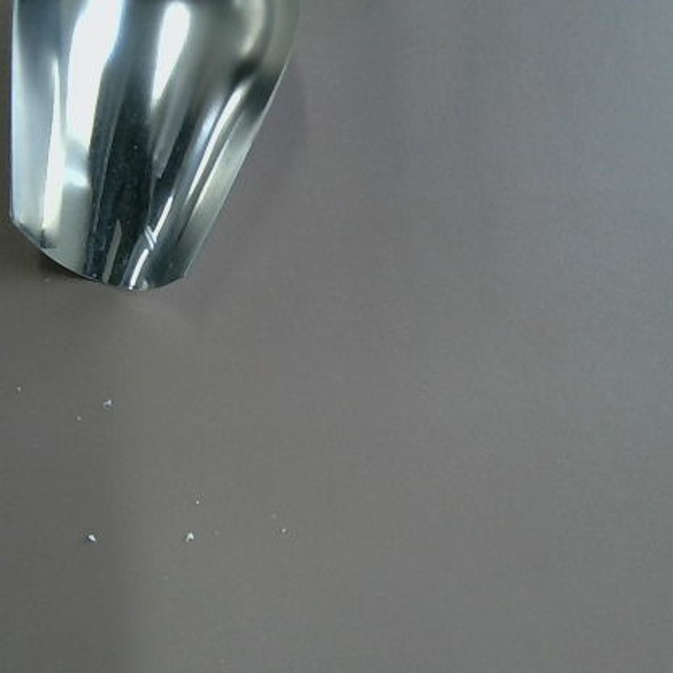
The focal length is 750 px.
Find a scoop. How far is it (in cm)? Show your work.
Location: (144, 133)
Endpoints: (12, 139), (254, 139)
Apparent size = 254 - 12 = 242 px
Real size: about 8.8 cm
Distance = focal length * real size / apparent size = 750 * 8.8 / 242 = 27.3 cm
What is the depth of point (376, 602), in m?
0.304
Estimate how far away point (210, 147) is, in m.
0.280
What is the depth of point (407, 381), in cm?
29.8
